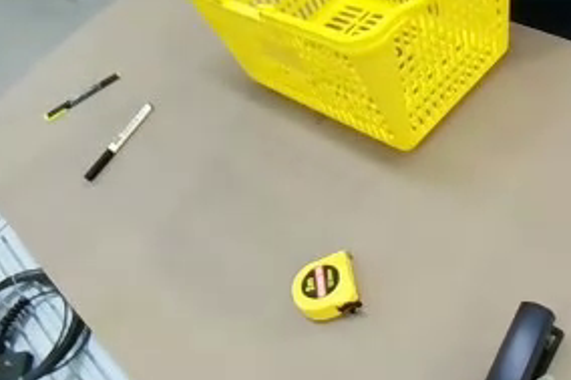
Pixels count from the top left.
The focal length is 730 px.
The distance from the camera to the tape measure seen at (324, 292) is 26.0 in.
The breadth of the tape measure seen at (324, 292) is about 2.3 in.
